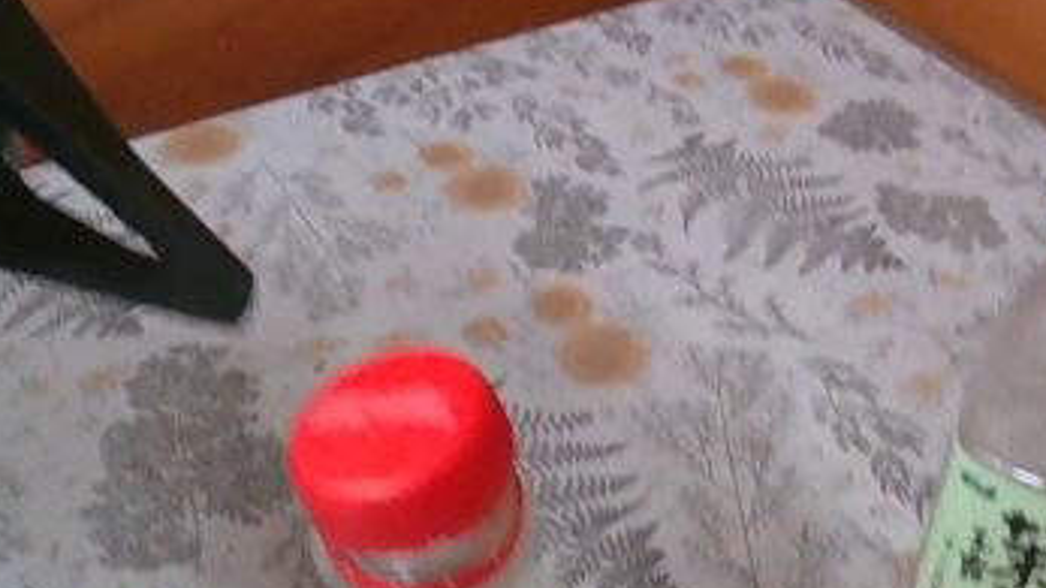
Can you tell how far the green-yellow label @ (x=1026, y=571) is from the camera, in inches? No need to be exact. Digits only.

13

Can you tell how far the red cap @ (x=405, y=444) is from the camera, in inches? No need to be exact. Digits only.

6

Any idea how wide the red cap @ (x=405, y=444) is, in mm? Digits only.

29

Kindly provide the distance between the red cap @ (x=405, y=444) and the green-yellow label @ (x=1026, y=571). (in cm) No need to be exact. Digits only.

24

